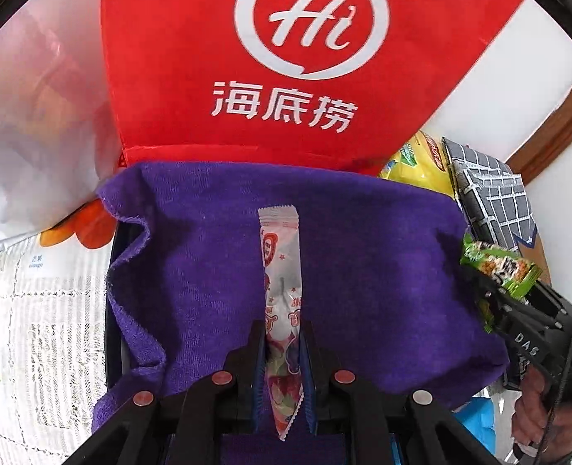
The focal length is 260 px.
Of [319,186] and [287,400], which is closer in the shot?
[287,400]

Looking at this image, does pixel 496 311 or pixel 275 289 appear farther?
pixel 496 311

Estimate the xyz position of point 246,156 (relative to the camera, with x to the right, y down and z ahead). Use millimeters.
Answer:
(-29, -58, 185)

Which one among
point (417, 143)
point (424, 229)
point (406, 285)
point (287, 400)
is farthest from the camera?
point (417, 143)

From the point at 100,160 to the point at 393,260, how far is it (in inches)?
10.48

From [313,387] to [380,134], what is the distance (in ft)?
0.591

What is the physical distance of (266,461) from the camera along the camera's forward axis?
9.7 centimetres

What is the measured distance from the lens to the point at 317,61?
0.413 ft

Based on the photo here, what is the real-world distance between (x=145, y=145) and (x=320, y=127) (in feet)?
0.410

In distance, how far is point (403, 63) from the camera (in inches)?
4.89

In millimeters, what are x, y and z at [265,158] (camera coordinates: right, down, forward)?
(-16, -57, 190)

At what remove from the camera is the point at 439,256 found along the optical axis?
9.27 inches

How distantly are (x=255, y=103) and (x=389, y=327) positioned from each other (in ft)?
0.628

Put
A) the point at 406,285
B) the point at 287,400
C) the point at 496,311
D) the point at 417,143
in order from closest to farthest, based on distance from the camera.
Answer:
1. the point at 287,400
2. the point at 496,311
3. the point at 406,285
4. the point at 417,143

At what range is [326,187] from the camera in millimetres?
212

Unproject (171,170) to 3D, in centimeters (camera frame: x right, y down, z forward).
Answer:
(-8.2, -4.6, 16.8)

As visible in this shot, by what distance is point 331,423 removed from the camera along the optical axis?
0.058m

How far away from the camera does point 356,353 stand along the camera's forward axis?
16.6 cm

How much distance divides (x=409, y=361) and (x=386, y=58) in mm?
223

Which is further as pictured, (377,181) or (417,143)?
(417,143)

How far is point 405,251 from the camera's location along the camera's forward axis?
0.744 ft

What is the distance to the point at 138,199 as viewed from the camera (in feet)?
0.500

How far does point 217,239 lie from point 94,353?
0.122m
